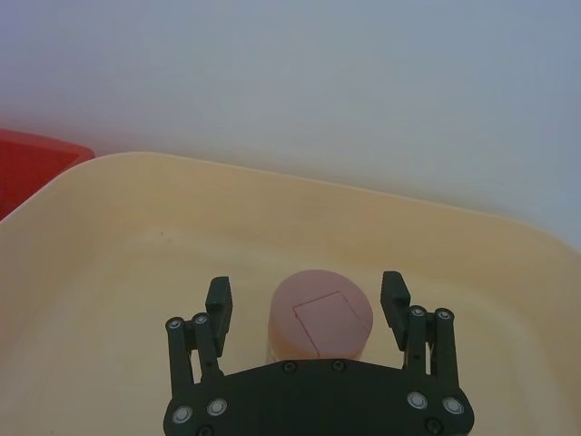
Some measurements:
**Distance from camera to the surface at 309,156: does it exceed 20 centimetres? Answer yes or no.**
Yes

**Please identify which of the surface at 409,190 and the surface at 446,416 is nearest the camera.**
The surface at 446,416

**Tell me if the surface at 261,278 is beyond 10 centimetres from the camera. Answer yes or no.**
Yes

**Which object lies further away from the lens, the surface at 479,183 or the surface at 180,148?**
The surface at 180,148

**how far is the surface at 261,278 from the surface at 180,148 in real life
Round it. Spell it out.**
Thirteen centimetres

